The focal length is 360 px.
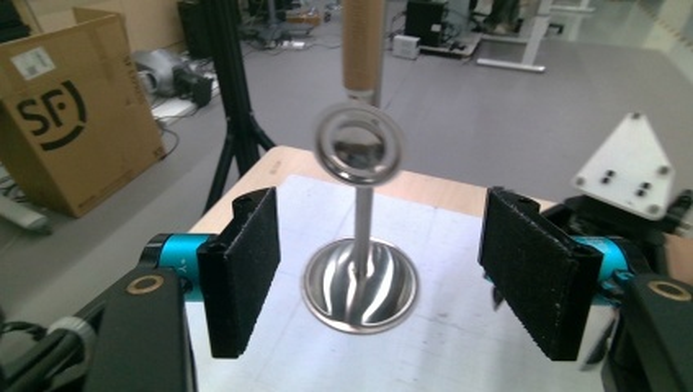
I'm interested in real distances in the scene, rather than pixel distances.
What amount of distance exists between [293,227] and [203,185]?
121.3cm

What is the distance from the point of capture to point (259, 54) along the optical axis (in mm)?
2881

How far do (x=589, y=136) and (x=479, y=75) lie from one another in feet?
3.04

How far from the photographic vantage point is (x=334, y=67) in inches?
104.82

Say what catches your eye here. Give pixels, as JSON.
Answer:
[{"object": "ring", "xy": [357, 151]}]

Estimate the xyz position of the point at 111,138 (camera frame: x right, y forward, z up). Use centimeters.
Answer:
(-97.2, 146.4, 23.7)

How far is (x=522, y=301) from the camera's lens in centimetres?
8.6

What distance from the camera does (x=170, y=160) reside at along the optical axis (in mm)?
1739

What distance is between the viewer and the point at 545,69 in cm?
272.0

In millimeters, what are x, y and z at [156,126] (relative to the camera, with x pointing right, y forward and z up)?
(-894, 1664, 323)

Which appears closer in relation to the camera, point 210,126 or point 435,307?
point 435,307

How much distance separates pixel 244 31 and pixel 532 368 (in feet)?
11.41

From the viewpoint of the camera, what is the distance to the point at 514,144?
186.1 centimetres

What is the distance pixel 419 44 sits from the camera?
9.351 ft

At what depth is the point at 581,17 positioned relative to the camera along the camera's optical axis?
154.59 inches

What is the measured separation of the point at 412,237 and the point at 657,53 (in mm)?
3857

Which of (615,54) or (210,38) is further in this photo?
(615,54)

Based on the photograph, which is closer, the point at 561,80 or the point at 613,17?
the point at 561,80
